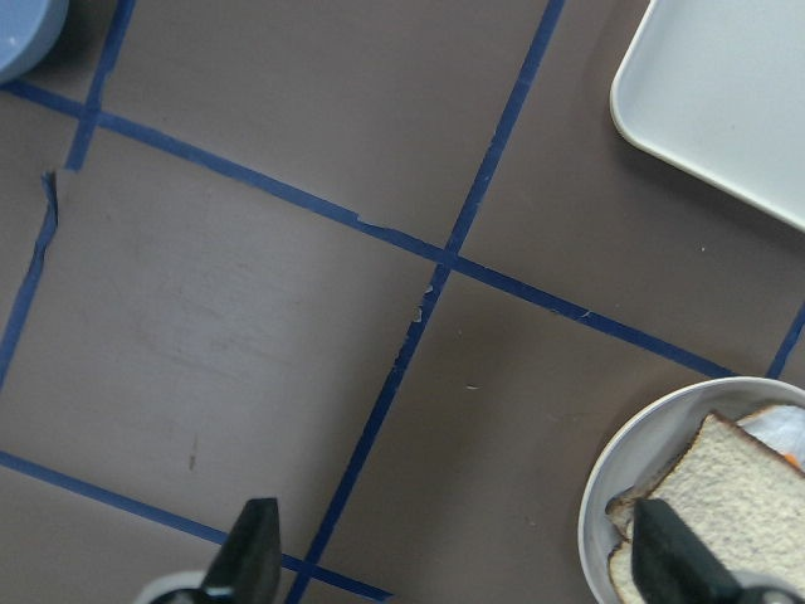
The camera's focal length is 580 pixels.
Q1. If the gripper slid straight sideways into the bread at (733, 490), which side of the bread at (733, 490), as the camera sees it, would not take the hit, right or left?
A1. right

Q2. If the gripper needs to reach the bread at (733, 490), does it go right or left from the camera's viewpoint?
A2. right

